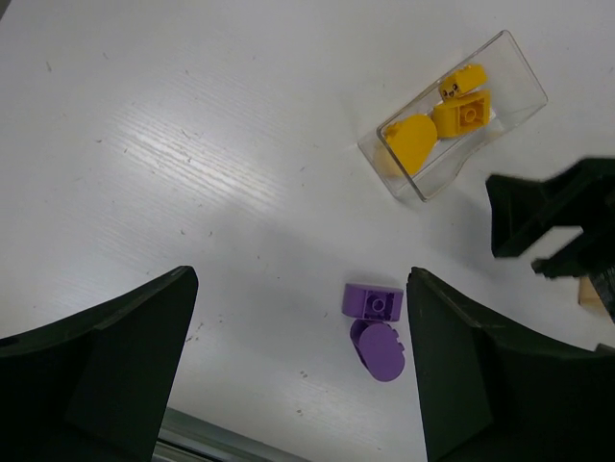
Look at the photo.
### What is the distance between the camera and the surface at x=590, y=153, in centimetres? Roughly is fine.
Maybe 44 centimetres.

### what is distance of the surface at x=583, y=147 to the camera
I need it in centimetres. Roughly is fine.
Around 44 centimetres.

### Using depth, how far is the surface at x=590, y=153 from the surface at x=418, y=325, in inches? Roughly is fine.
Just about 18 inches.

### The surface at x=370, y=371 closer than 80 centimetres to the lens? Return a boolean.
True

